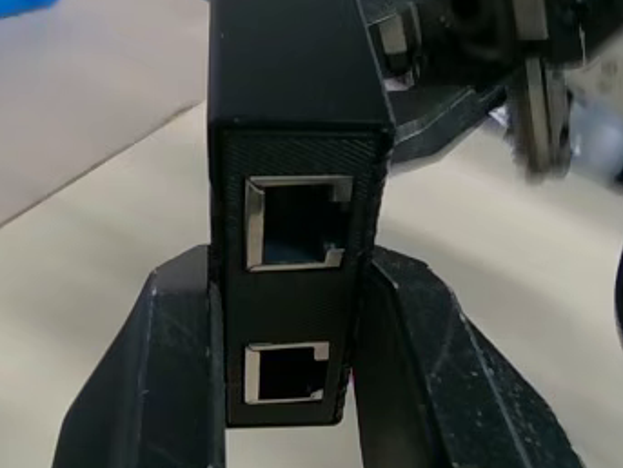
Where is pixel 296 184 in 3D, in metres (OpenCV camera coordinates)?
(-0.002, -0.005, 0.078)

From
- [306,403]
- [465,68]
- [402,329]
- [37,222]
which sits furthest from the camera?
[37,222]

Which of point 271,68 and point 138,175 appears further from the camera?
point 138,175

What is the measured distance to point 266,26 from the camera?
0.086m

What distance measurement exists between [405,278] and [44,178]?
0.330 metres

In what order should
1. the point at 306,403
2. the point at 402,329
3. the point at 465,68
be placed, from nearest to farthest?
the point at 402,329, the point at 306,403, the point at 465,68

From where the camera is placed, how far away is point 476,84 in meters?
0.184

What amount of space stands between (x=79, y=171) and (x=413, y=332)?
0.351m

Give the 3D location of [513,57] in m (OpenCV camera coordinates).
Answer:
(0.048, -0.043, 0.179)

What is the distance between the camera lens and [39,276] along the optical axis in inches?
12.30

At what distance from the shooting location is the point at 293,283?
0.282 ft

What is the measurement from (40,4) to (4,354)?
0.386 m

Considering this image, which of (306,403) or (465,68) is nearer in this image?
(306,403)

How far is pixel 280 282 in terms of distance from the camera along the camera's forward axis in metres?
0.085

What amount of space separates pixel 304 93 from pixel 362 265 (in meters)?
0.022

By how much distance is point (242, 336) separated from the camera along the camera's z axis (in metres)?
0.090

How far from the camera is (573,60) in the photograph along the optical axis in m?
0.177

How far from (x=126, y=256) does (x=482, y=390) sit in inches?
11.79

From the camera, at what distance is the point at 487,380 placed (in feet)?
0.232

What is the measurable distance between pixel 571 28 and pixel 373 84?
4.52 inches

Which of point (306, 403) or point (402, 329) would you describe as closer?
point (402, 329)

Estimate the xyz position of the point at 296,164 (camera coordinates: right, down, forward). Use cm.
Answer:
(-0.2, -0.7, 7.6)

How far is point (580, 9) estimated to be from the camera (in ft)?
0.576
